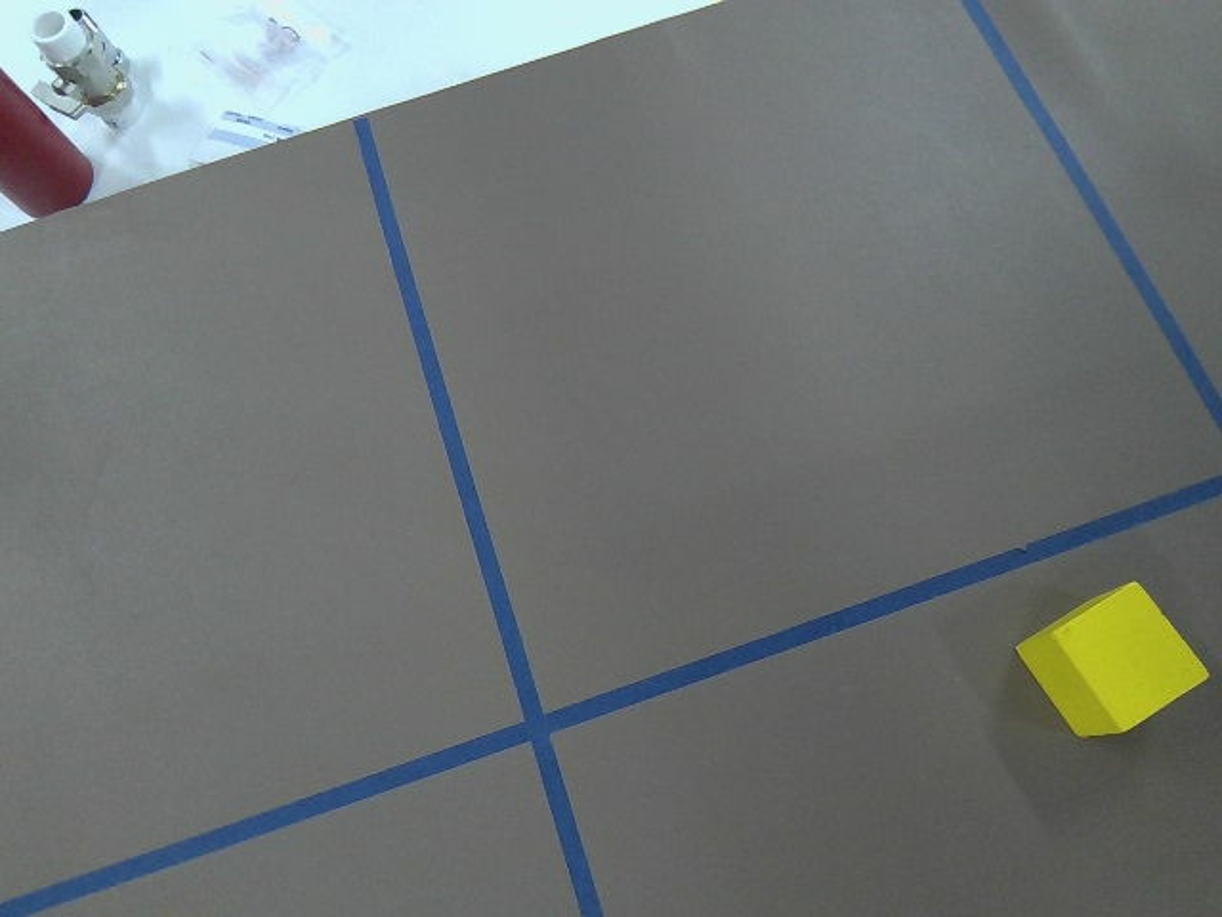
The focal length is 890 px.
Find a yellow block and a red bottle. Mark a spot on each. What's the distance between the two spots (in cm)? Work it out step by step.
Yellow block: pixel (1116, 658), depth ~ 39.8 cm
Red bottle: pixel (33, 153), depth ~ 60.1 cm
Offset across the image ~ 68.9 cm
Depth offset = 60.1 - 39.8 = 20.3 cm
Straight-line distance = sqrt(offset across the image**2 + depth offset**2) = sqrt(68.9**2 + 20.3**2) = 71.8 cm
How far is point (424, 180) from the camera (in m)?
0.558
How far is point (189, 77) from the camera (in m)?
0.679
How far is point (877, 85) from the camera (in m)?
0.560
